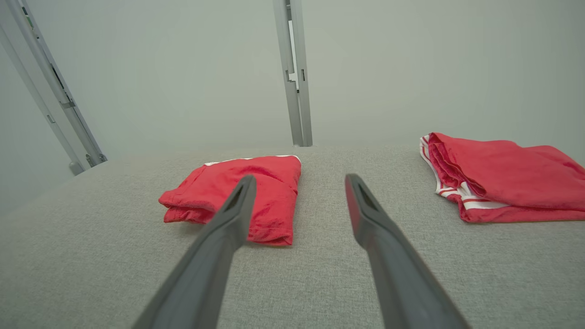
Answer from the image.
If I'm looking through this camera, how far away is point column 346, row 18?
~24.4 in

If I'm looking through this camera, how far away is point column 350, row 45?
~25.6 in

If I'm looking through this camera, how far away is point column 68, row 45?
~33.7 in

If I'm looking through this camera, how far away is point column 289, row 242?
~9.8 in

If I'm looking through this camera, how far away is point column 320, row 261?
~9.3 in

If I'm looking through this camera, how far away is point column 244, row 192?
~3.7 in

